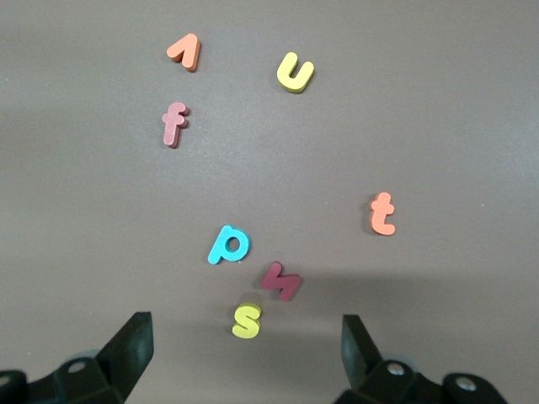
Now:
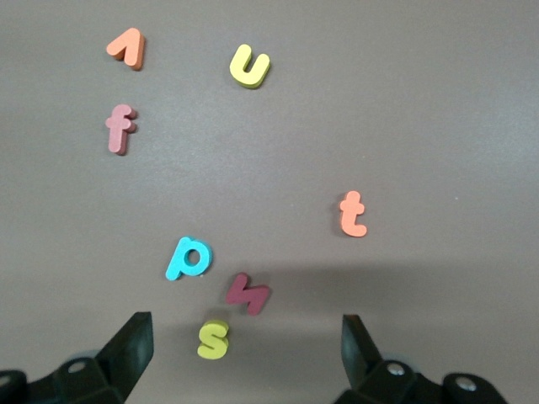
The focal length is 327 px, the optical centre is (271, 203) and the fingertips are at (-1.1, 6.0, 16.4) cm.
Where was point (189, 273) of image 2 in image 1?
[228, 259]
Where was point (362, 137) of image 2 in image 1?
[395, 143]
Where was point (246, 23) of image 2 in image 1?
[293, 32]
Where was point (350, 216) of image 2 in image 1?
[380, 216]
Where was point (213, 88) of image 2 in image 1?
[260, 91]
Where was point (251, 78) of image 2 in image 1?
[295, 83]
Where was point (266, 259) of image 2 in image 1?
[299, 250]
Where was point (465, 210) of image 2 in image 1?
[490, 217]
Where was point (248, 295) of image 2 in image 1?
[281, 283]
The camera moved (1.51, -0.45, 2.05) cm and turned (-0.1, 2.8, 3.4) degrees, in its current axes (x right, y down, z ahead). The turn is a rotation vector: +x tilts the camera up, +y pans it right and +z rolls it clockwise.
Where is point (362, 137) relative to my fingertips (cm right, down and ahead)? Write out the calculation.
Match in image 1: (395, 143)
Lens distortion: small, but the point shifts too little to triangulate reliably
Estimated depth ≈ 22.9 cm
Right of the camera = (x - centre x) * depth / focal length = (362 - 271) * 22.9 / 327 = 6.4 cm
Down from the camera = (y - centre y) * depth / focal length = (137 - 203) * 22.9 / 327 = -4.6 cm
Offset = (right, down, depth) - fingertips = (6.4, -4.6, 22.9) - (-1.1, 6.0, 16.4) = (7.5, -10.6, 6.5) cm
Between the fingers? no
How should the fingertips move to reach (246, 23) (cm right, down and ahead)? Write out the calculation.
Match in image 1: (293, 32)
Lens distortion: small
With the camera's turn undone = (293, 32) rotated by (0.1, -2.8, -3.4) degrees = (267, 31)
Disparity in x = 267 - 246 = 21 px
Pixels from centre = 267 - 271 = -4 px
Depth = (focal length * move right - pixels from centre * move ahead) / disparity = (327 * 1.51 - (-4) * 2.05) / 21 = (493.77 - (-8.2)) / 21 = 501.97 / 21 = 23.9 cm
Right of the camera ≈ -1.9 cm
Down from the camera ≈ -13.3 cm
Offset = (right, down, depth) - fingertips = (-1.9, -13.3, 23.9) - (-1.1, 6.0, 16.4) = (-0.8, -19.3, 7.5) cm
Between the fingers? no
